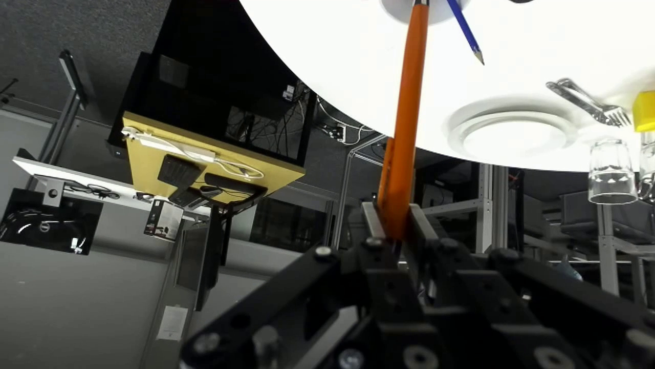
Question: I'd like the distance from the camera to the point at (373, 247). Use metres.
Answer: Approximately 0.126 m

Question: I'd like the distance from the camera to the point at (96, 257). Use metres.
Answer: Approximately 3.110 m

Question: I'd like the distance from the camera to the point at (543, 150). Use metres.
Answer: Approximately 0.774 m

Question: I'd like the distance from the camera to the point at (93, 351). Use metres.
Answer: Approximately 3.030 m

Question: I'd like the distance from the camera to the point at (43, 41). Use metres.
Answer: Approximately 2.091 m

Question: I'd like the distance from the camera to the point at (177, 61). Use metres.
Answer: Approximately 1.246 m

